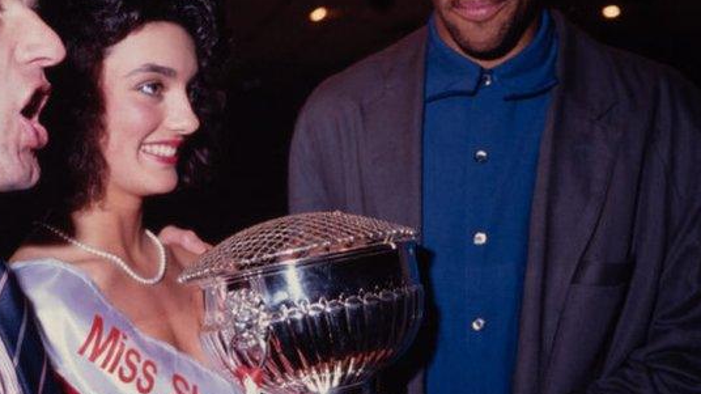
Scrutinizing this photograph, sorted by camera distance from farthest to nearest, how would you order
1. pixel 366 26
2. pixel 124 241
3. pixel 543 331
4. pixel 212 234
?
pixel 366 26 > pixel 212 234 > pixel 124 241 > pixel 543 331

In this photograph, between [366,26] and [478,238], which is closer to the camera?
[478,238]

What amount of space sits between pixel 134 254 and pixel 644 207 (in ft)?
3.33

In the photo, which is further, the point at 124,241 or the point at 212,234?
the point at 212,234

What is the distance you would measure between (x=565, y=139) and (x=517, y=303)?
1.00 ft

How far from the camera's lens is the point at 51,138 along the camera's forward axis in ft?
5.78

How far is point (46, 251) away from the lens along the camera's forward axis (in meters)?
1.74

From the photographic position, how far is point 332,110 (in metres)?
1.75

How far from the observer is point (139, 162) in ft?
5.76

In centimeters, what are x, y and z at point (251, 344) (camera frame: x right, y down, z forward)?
(-14, 20, 120)

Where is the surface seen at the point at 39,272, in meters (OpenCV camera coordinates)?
(-0.60, 0.15, 1.66)

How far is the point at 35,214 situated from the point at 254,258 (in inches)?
33.9

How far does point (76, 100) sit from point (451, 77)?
29.6 inches

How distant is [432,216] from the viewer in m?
1.68

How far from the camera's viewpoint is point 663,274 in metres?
1.60

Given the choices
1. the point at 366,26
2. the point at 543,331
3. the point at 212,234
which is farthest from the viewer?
the point at 366,26

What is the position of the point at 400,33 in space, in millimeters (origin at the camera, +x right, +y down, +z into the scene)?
(628, -2070, 11160)

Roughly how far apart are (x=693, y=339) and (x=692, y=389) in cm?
8

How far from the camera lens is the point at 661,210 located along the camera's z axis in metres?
1.58

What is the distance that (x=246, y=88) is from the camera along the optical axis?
47.9ft

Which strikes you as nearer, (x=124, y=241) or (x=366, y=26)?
(x=124, y=241)

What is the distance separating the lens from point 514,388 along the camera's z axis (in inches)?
61.3

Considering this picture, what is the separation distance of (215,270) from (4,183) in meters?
0.33
